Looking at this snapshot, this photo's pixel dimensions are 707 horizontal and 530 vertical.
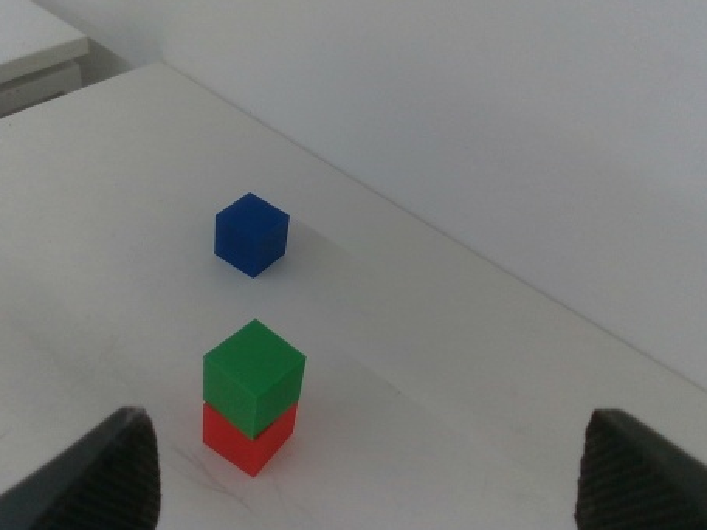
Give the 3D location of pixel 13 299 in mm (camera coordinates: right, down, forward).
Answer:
(-294, 30, 603)

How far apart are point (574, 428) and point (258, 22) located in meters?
0.529

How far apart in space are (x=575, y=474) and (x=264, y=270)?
326mm

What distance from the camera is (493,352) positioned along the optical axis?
647 mm

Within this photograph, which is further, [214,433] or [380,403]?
[380,403]

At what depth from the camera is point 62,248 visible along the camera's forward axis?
650 mm

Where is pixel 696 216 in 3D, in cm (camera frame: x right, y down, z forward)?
(27.8, -4.0, 57.8)

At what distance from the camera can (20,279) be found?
0.619 m

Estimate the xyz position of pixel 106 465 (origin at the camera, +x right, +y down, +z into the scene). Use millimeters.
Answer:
(-33, 27, 92)

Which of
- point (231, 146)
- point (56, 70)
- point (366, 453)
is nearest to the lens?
point (366, 453)

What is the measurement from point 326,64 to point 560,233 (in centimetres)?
29.8

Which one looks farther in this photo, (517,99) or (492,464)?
(517,99)

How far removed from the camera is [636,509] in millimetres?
100

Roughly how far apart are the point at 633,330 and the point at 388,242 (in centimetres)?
24.9

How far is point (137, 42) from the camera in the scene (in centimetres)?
93.2

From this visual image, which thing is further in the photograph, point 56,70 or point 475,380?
point 56,70

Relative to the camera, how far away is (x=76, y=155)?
29.33 inches

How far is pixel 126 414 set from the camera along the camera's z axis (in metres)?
0.110

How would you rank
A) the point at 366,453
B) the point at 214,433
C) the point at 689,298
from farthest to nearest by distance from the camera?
the point at 689,298 > the point at 366,453 > the point at 214,433

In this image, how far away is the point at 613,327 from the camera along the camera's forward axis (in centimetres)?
68.1

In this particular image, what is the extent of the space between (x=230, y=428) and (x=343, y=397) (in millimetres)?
120

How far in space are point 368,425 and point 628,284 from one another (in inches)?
10.81

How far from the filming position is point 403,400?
1.946ft
